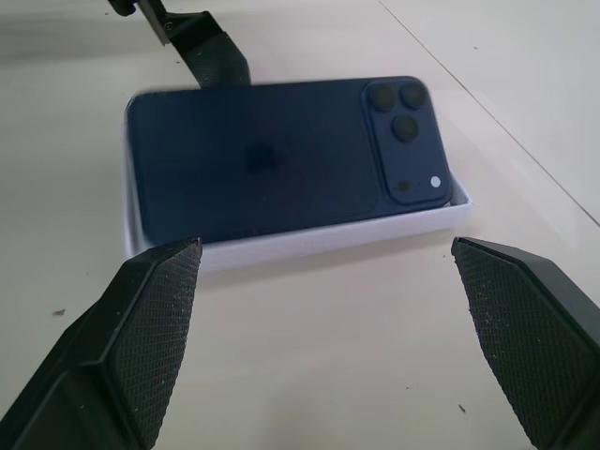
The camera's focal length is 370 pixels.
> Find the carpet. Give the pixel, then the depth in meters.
not found
